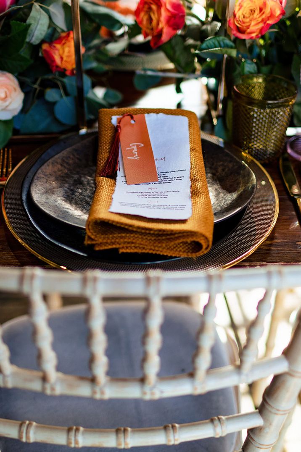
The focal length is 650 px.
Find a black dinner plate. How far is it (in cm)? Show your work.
Pixel: (78, 183)
Opposite edges: (31, 182), (255, 182)
Span in the image = 255 - 31 = 224 px
Physical span ≈ 26.6 cm
Depth = focal length × physical span / span in the image = 650 × 26.6 / 224 = 77.2 cm
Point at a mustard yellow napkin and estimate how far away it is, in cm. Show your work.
Pixel: (141, 226)
Opposite edges: (112, 109), (170, 254)
Span in the image = √((170 - 112)² + (254 - 109)²) = 156 px
Physical span ≈ 16.0 cm
Depth = focal length × physical span / span in the image = 650 × 16.0 / 156 = 66.7 cm
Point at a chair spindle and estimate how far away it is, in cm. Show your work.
Pixel: (152, 336)
Opposite edges: (148, 399), (154, 273)
Span in the image = √((154 - 148)² + (399 - 273)²) = 126 px
Physical span ≈ 10.9 cm
Depth = focal length × physical span / span in the image = 650 × 10.9 / 126 = 56.2 cm
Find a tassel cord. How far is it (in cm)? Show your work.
Pixel: (114, 152)
Opposite edges: (107, 177), (126, 113)
Span in the image = √((126 - 107)² + (177 - 113)²) = 67 px
Physical span ≈ 7.7 cm
Depth = focal length × physical span / span in the image = 650 × 7.7 / 67 = 74.7 cm
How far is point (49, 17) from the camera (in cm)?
87.4
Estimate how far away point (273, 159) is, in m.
0.867
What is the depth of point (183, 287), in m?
0.524
